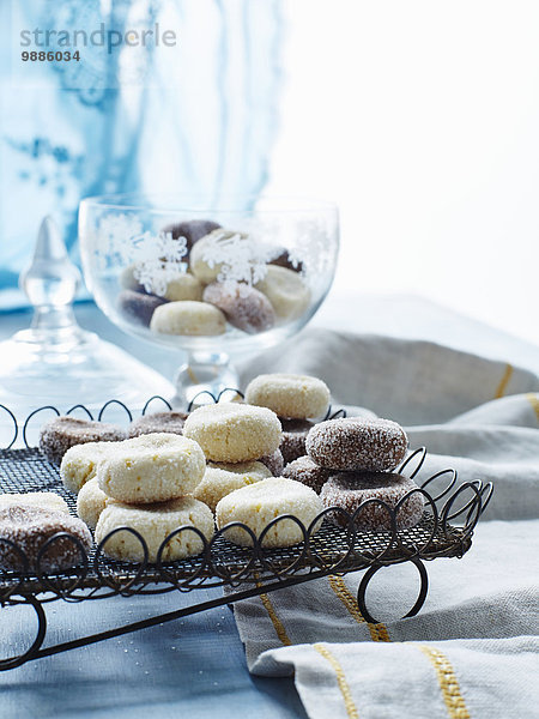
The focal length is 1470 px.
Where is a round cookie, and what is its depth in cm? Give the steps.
Pixel: (155, 529)
Edge pixels: (96, 533), (212, 525)
Apparent span = √((212 - 96)² + (533 - 525)²) = 116 px
Real span ≈ 4.5 cm
Distance = focal length × real span / apparent span = 1470 × 4.5 / 116 = 57.0 cm
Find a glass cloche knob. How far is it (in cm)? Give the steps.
Pixel: (50, 270)
Edge pixels: (49, 217), (50, 306)
Apparent span = √((50 - 49)² + (306 - 217)²) = 89 px
Real span ≈ 5.1 cm
Distance = focal length × real span / apparent span = 1470 × 5.1 / 89 = 84.2 cm
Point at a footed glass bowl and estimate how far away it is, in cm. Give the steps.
Pixel: (209, 273)
Edge pixels: (84, 269), (333, 276)
Apparent span = √((333 - 84)² + (276 - 269)²) = 249 px
Real span ≈ 13.5 cm
Distance = focal length × real span / apparent span = 1470 × 13.5 / 249 = 79.7 cm
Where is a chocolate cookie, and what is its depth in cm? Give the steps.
Pixel: (357, 443)
Edge pixels: (306, 443), (406, 445)
Apparent span = √((406 - 306)² + (445 - 443)²) = 100 px
Real span ≈ 4.2 cm
Distance = focal length × real span / apparent span = 1470 × 4.2 / 100 = 61.7 cm
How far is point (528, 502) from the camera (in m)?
0.709
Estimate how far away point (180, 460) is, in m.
0.571
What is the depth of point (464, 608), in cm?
59.7
